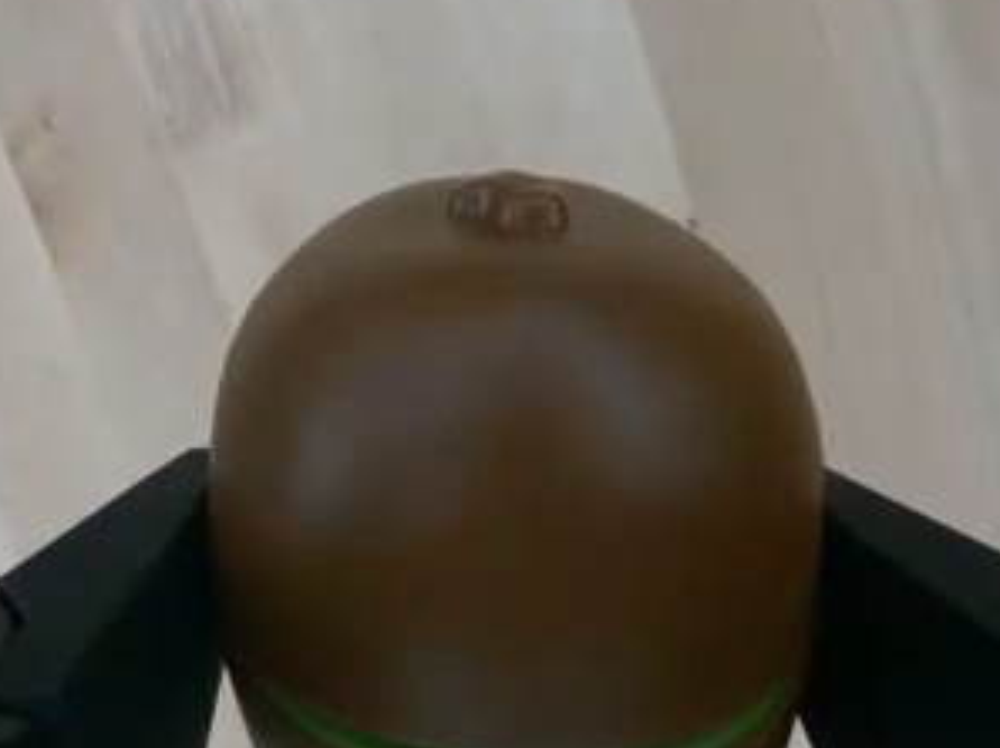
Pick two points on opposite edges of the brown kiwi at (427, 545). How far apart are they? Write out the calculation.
Physical size ≈ 4.8 cm
Edges: (213, 545), (819, 545)
Size in the image = 819 − 213 = 606 px
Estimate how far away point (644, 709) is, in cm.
7.8
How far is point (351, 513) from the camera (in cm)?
7.9
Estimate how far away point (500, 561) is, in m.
0.077
